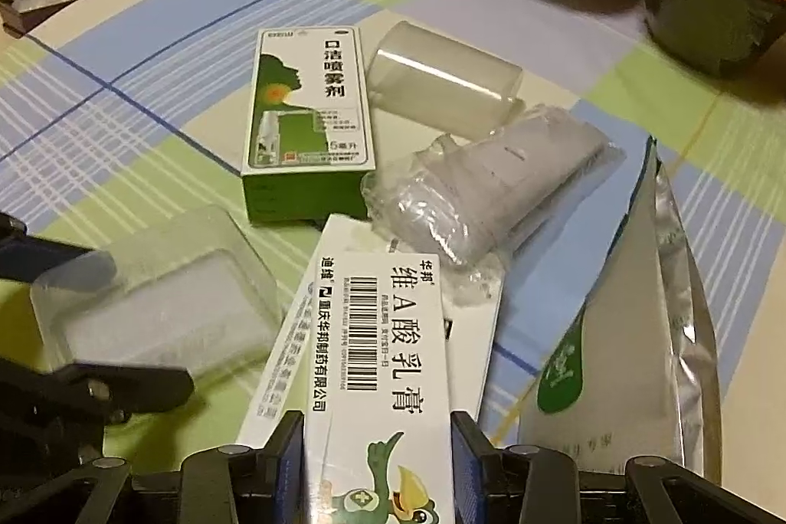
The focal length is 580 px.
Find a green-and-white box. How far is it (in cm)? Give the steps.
Pixel: (308, 157)
Endpoints: (248, 126), (370, 121)
Size in pixels = sqrt((370 - 248)^2 + (126 - 121)^2) = 122 px
True size ≈ 5.3 cm
Distance from the camera = focal length * true size / size in pixels = 580 * 5.3 / 122 = 25.2 cm
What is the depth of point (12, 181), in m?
0.259
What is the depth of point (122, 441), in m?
0.189
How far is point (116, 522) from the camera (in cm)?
7.2
